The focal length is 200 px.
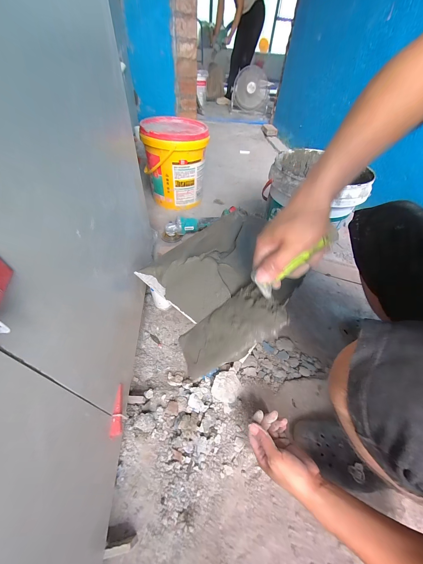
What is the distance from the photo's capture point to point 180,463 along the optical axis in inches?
15.91

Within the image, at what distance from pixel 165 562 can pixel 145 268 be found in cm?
50.3

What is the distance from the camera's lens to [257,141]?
6.870 ft

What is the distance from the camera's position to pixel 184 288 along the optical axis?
1.314 feet

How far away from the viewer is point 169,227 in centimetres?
89.1

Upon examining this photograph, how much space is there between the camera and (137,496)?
0.382 metres

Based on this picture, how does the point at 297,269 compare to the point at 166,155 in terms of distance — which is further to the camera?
the point at 166,155

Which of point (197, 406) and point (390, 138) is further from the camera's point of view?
point (197, 406)

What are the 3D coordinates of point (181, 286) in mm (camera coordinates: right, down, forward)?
(-60, 8, 403)

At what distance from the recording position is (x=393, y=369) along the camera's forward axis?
169mm

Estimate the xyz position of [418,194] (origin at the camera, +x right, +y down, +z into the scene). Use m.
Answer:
(0.849, -0.358, 0.836)

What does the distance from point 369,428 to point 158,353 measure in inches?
19.81

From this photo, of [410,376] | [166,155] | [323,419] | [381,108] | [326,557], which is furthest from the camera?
[166,155]

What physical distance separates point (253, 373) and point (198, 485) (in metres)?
0.256

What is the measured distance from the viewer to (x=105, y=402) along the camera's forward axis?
0.515 meters

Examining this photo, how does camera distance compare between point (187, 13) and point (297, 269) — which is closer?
point (297, 269)

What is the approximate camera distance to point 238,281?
1.266 feet

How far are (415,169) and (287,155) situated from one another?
54.6 cm

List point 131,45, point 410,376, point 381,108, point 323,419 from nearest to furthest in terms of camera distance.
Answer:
point 410,376 → point 381,108 → point 323,419 → point 131,45

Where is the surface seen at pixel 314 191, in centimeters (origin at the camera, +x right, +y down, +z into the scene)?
(11.8, -10.4, 23.4)

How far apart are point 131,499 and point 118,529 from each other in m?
0.040

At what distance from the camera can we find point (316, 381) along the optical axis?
548 millimetres

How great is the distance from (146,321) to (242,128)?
96.83 inches
